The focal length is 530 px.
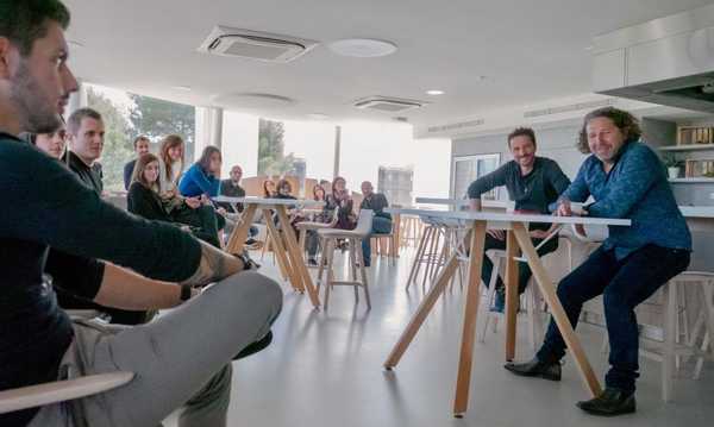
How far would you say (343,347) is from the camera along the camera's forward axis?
2.88 m

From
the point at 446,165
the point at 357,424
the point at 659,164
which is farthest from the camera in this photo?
the point at 446,165

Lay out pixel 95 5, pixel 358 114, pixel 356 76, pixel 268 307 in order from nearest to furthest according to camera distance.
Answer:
pixel 268 307 < pixel 95 5 < pixel 356 76 < pixel 358 114

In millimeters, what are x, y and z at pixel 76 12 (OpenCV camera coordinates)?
(-2462, -1767, 4621)

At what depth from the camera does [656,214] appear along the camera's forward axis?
2215 mm

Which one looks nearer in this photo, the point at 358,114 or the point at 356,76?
the point at 356,76

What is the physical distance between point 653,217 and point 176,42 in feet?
15.8

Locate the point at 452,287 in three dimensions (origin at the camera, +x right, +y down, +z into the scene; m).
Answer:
(0.97, 0.75, 5.34)

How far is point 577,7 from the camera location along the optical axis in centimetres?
411

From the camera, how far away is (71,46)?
5.71 metres

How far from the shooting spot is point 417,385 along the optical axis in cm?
231

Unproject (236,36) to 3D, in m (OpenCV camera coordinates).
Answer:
(-1.14, -1.67, 4.96)

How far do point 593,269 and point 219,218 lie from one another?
3.51 m

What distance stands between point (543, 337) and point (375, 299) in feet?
5.36

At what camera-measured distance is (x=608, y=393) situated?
83.4 inches

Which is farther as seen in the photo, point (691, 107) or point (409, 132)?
point (409, 132)

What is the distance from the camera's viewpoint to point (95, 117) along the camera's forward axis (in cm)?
270

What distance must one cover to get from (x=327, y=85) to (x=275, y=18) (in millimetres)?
2594

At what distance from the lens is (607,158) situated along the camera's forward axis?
2391 millimetres

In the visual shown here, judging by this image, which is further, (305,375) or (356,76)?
(356,76)

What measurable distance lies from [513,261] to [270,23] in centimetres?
326

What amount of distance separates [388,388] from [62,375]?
1.61 m

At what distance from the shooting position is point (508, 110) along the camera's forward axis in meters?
8.62
